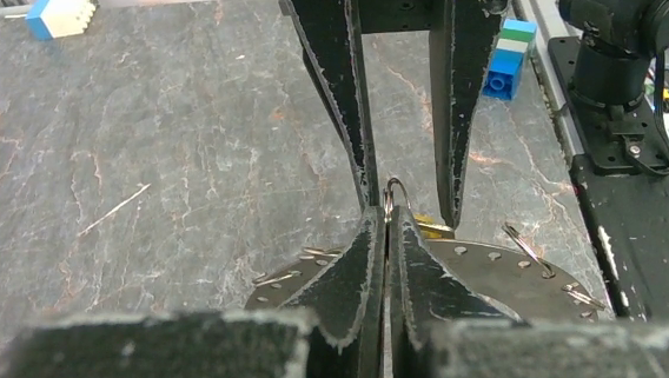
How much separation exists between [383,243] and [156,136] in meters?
0.454

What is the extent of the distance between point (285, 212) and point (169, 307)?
0.111 metres

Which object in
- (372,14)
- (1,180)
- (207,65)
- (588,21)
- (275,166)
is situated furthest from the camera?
(207,65)

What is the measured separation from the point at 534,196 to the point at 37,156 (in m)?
0.470

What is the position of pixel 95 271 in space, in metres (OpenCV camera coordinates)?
(-0.182, 0.063, 0.422)

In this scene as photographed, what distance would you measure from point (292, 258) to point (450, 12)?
293 mm

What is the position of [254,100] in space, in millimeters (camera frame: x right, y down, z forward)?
(-81, -92, 539)

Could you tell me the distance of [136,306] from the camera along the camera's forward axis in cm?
39.4

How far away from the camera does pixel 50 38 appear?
0.695 metres

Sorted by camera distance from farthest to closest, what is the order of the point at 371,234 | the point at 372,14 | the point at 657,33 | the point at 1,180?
the point at 1,180
the point at 657,33
the point at 372,14
the point at 371,234

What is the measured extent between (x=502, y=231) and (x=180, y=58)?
42.9 centimetres

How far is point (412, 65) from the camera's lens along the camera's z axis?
54.1cm

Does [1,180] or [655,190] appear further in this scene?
[1,180]

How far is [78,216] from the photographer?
466 millimetres

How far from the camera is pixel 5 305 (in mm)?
414

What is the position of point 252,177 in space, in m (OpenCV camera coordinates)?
(-0.071, -0.011, 0.464)

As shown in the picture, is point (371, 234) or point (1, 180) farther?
point (1, 180)

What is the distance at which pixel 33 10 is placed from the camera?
2.240 feet

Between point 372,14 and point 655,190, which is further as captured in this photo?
point 655,190

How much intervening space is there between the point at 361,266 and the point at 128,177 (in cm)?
43.4

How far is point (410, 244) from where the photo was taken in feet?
0.369

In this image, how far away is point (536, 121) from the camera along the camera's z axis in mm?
453

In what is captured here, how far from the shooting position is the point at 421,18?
178 mm
